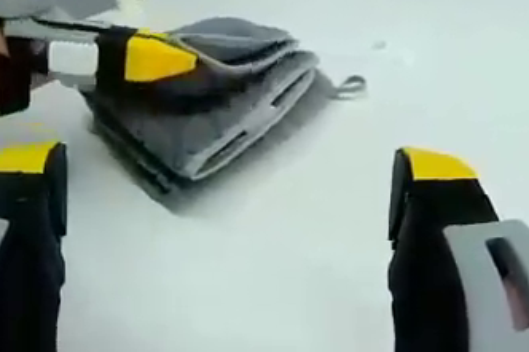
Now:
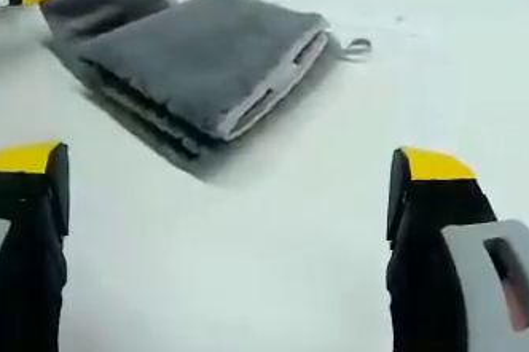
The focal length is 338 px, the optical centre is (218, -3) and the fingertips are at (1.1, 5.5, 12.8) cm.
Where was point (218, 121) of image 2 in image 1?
[186, 161]
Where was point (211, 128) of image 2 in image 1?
[179, 167]
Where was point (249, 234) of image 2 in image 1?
[237, 262]
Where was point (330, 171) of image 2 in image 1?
[314, 202]
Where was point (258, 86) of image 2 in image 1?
[231, 129]
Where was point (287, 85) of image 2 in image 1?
[265, 125]
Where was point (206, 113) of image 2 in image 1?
[175, 153]
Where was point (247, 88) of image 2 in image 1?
[218, 131]
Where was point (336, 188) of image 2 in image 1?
[320, 218]
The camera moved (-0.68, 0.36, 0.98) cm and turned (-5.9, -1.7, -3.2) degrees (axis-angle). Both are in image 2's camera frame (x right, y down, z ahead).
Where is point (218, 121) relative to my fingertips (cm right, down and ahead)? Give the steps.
In image 1: (186, 161)
Lens distortion: too large to triangulate
Estimated depth: about 18.1 cm
Right of the camera: about 0.0 cm
Down from the camera: about 7.0 cm
From the fingertips = (right, down, depth) - fingertips = (0.0, 7.0, 18.1) - (1.1, 5.5, 12.8) = (-1.1, 1.5, 5.3) cm
Is that point where the fingertips would close? no
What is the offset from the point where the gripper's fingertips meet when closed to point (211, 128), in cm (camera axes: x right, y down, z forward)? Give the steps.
In image 1: (179, 167)
Lens distortion: too large to triangulate
Estimated depth: about 18.0 cm
Right of the camera: about -0.4 cm
Down from the camera: about 7.4 cm
From the fingertips = (right, down, depth) - fingertips = (-0.4, 7.4, 18.0) - (1.1, 5.5, 12.8) = (-1.5, 1.9, 5.2) cm
Is that point where the fingertips would close? no
